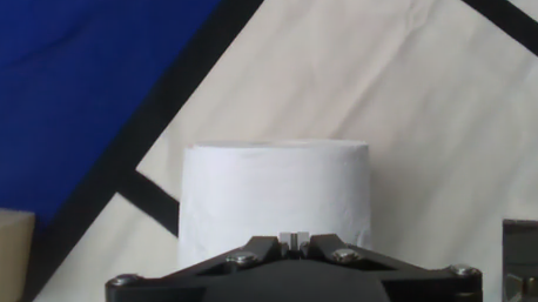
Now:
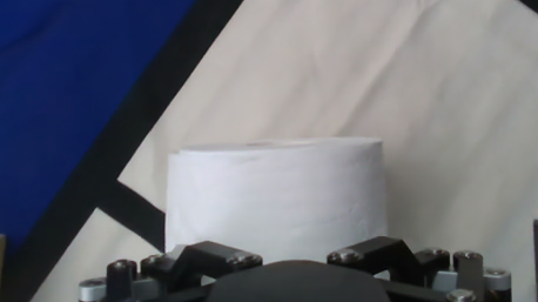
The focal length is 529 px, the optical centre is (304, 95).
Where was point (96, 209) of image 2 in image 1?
[116, 194]
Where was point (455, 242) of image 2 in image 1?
[431, 237]
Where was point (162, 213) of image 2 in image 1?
[176, 201]
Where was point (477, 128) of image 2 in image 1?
[455, 137]
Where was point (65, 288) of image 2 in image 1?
[87, 262]
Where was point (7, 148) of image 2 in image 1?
[41, 138]
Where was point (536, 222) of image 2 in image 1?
[505, 221]
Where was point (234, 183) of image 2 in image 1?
[240, 175]
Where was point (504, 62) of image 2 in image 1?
[481, 79]
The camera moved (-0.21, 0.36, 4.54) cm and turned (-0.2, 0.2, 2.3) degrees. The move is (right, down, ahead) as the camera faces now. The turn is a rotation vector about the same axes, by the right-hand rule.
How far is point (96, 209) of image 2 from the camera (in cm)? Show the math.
Same point in image 1: (116, 194)
Lens distortion: small
With the camera's turn undone = (116, 194) rotated by (0.2, -0.2, -2.3) degrees = (118, 200)
Disparity in x = 118 - 96 = 22 px
Pixels from centre = 118 - 304 = -186 px
Depth = (focal length · move right - pixels from centre · move ahead) / disparity = (529 · (-0.21) - (-186) · 4.54) / 22 = (-111.09 - (-844.44)) / 22 = 733.35 / 22 = 33.3 cm
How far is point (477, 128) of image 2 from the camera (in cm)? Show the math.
Same point in image 1: (455, 137)
Lens distortion: small
With the camera's turn undone = (455, 137) rotated by (0.2, -0.2, -2.3) degrees = (454, 129)
Disparity in x = 454 - 477 = -23 px
Pixels from centre = 454 - 304 = 150 px
Depth = (focal length · move right - pixels from centre · move ahead) / disparity = (529 · (-0.21) - 150 · 4.54) / (-23) = (-111.09 - 681) / (-23) = -792.09 / (-23) = 34.4 cm
